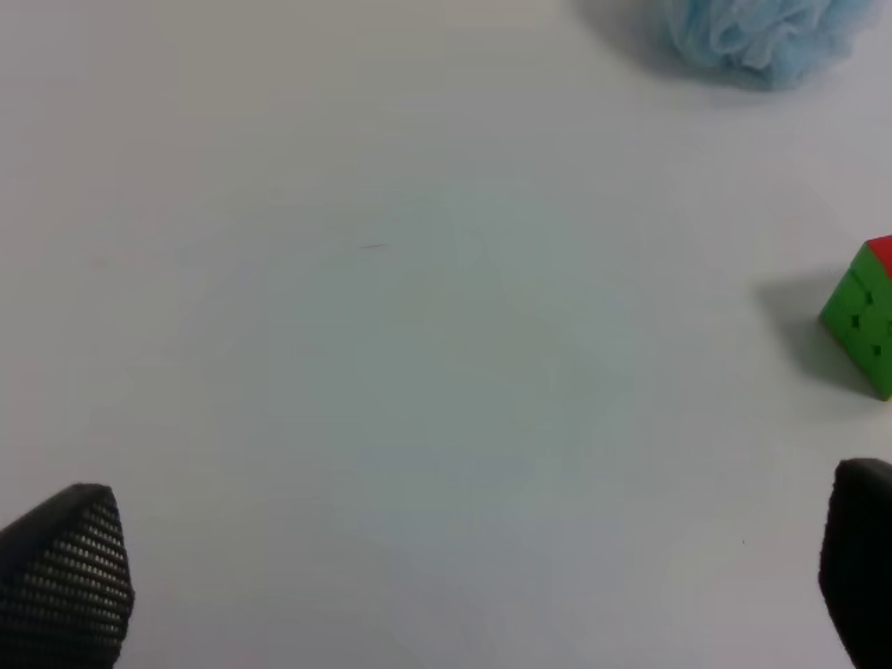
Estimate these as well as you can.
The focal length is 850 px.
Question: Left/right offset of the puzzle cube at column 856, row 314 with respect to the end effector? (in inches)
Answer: Estimate: 7.7 in to the right.

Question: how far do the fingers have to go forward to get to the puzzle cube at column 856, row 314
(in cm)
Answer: Roughly 28.1 cm ahead of the tips.

